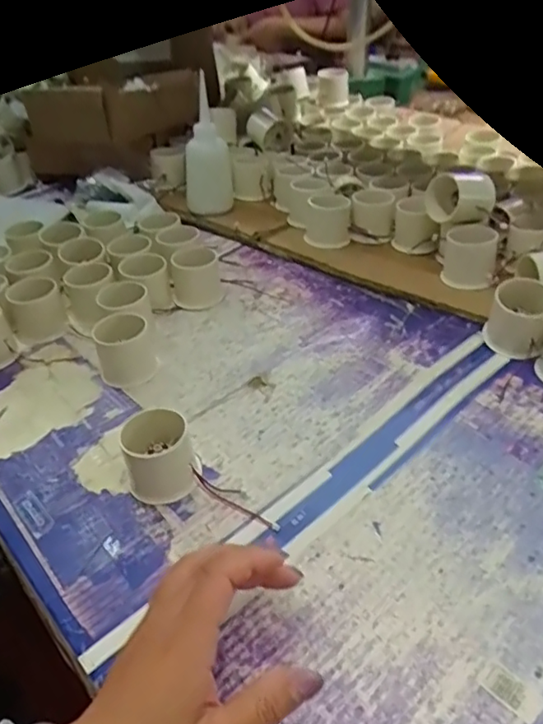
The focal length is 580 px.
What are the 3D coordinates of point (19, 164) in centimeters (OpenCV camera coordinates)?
(-40.9, -32.1, 93.8)

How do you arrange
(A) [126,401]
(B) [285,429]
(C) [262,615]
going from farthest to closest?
1. (A) [126,401]
2. (B) [285,429]
3. (C) [262,615]

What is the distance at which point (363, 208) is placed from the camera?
698mm

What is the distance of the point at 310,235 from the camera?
721mm

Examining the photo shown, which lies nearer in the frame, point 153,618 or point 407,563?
point 153,618

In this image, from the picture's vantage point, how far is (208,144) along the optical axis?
30.32 inches

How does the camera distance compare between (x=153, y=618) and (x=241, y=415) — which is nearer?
(x=153, y=618)

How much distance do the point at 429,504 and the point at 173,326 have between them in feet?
1.077

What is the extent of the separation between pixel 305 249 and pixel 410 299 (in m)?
0.165

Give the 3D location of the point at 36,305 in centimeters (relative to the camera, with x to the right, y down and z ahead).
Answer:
(-23.5, -5.6, 57.9)

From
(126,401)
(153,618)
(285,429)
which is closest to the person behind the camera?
(153,618)

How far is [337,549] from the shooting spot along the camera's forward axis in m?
0.394

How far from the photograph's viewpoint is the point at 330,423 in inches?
19.17

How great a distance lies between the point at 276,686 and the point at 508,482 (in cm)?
23.1

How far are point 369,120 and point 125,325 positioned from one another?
0.634 meters

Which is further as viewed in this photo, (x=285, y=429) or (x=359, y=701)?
(x=285, y=429)

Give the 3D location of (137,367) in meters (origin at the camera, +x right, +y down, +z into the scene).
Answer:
(-0.131, 0.005, 0.566)

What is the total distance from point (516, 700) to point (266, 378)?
30.6 centimetres

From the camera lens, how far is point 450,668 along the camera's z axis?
0.331 m

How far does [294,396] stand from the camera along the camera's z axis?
515mm

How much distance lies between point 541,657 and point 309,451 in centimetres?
20.7

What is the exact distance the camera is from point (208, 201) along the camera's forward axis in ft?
2.628

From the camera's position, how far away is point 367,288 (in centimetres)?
64.0
